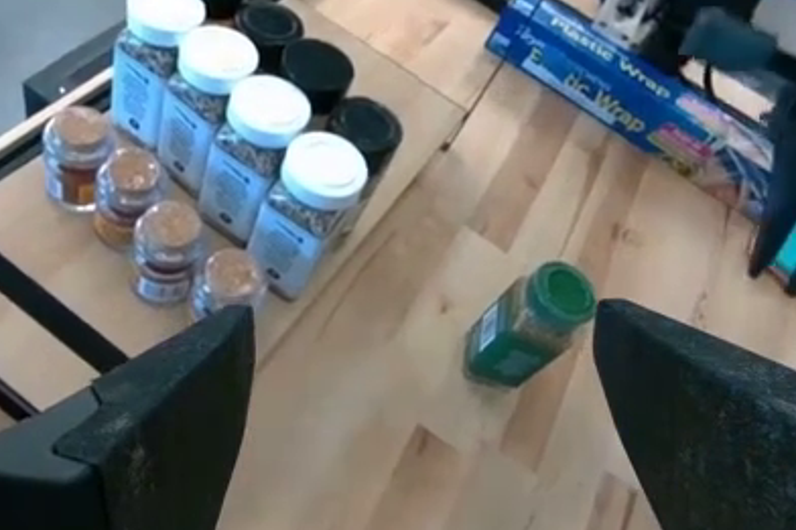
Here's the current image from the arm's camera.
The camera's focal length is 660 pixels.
After turning this image 90 degrees to the left, is the white-topped jar located at (165,9) in the top or bottom half?
1) top
2) bottom
2
With a barrier placed midway between the green jar located at (522,332) and the white-topped jar located at (165,9), which side of it in the image, left or right, would the arm reach to grab the green jar located at (522,332)?
1) left
2) right
2
To get the green jar located at (522,332) sliding toward the white-labelled jar located at (216,53), which side of it do I hit, left or right, camera view?
1) right
2) left
1
For the white-labelled jar located at (216,53) to stay on its side of the gripper but get farther away, must it move left or right in the camera's view?
1) right
2) left
2
If y counts upward from the bottom of the image, does min(y of the white-topped jar located at (165,9), y of the green jar located at (522,332)) equal the y of the white-topped jar located at (165,9)?
1) yes
2) no
2
